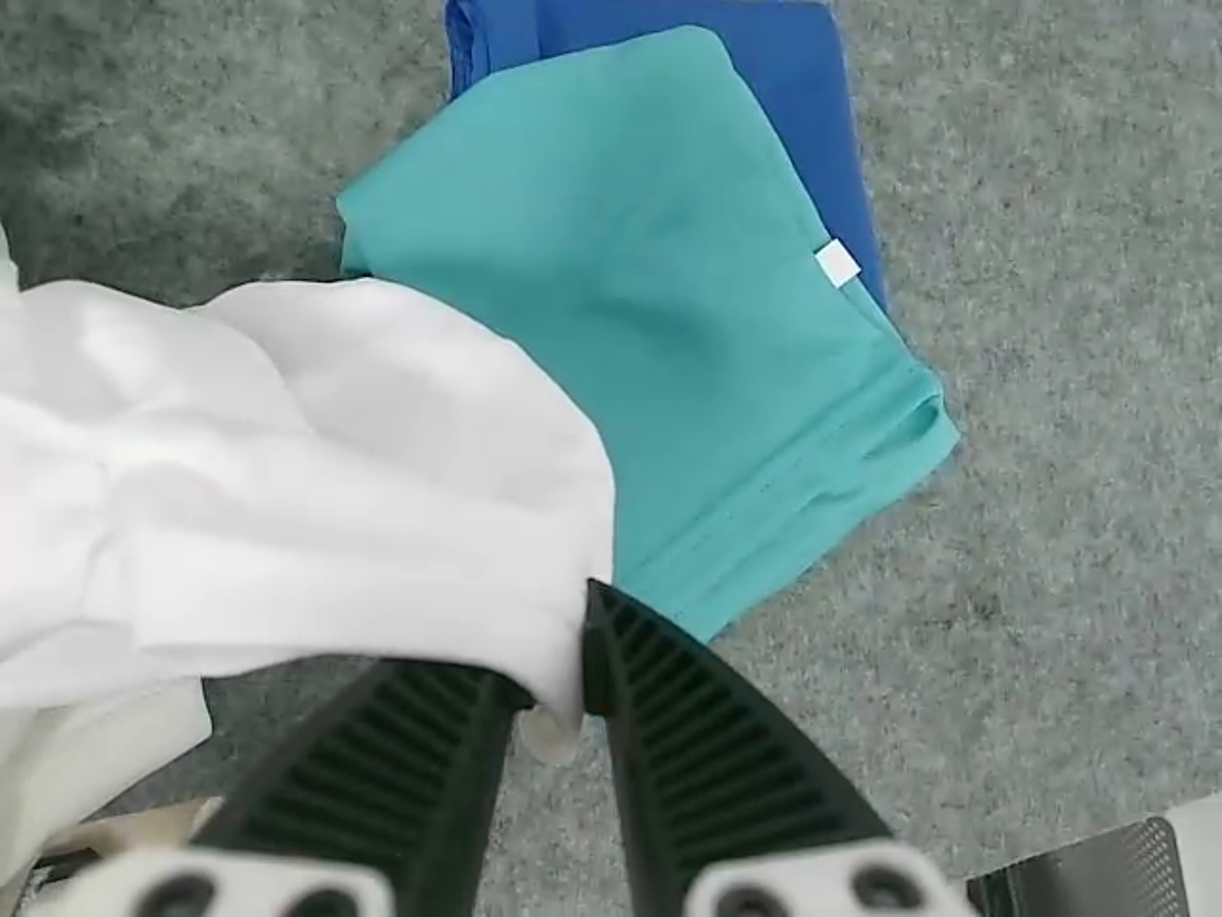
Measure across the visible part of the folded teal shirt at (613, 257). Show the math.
Physical span ≈ 17.2 cm
Endpoints: (478, 84), (837, 543)
Span in pixels = √((837 − 478)² + (543 − 84)²) = 583 px
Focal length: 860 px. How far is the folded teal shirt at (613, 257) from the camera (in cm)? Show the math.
Distance = focal length × physical span / span in pixels = 860 × 17.2 / 583 = 25.4 cm
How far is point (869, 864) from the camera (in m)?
0.076
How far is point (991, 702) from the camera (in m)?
0.340
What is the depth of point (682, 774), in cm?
9.4
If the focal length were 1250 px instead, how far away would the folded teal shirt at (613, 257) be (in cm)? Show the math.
Distance = focal length × physical span / span in pixels = 1250 × 17.2 / 583 = 36.9 cm
